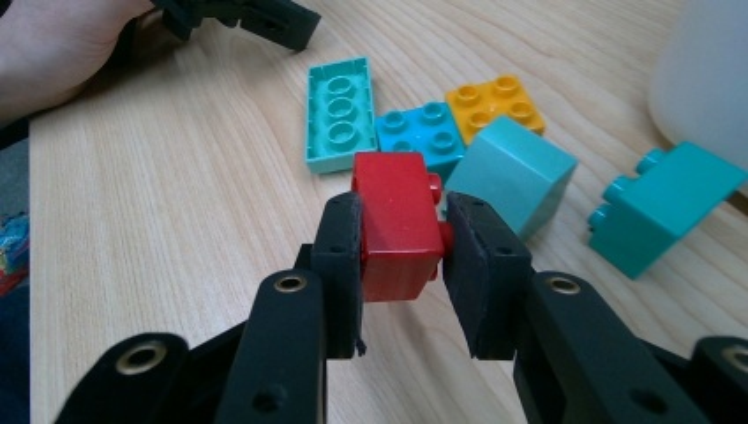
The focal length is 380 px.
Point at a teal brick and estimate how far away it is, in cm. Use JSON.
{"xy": [512, 172], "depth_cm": 12.5}
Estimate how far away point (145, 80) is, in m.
0.245
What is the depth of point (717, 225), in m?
0.133
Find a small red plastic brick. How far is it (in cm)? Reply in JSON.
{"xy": [406, 248], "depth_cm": 8.9}
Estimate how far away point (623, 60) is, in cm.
18.2
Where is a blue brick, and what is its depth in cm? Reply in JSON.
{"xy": [341, 136], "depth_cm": 17.6}
